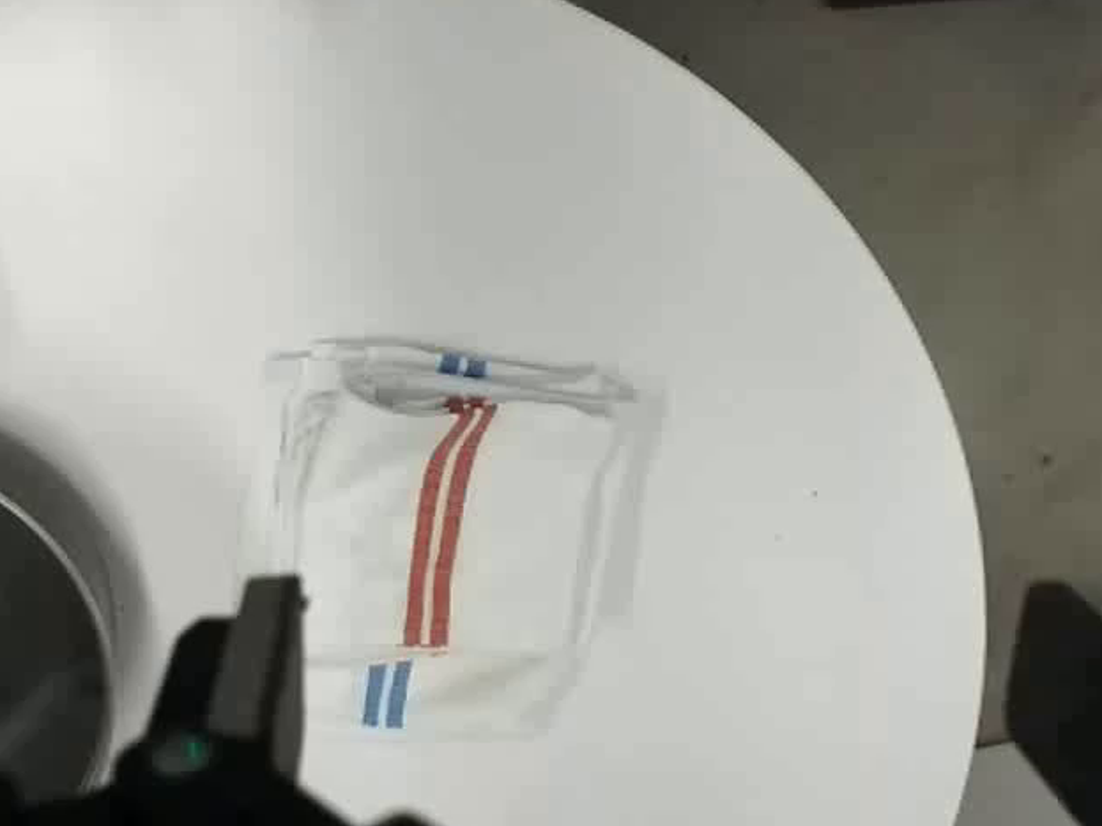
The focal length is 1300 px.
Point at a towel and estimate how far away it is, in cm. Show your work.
Pixel: (434, 497)
Endpoints: (405, 731), (455, 350)
Span in the image = sqrt((455 - 405)**2 + (731 - 350)**2) = 384 px
Real span ~ 21.0 cm
Depth = focal length * real span / span in the image = 1300 * 21.0 / 384 = 71.1 cm
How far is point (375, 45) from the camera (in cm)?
62.8
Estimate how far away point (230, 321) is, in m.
0.660
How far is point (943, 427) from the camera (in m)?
0.730
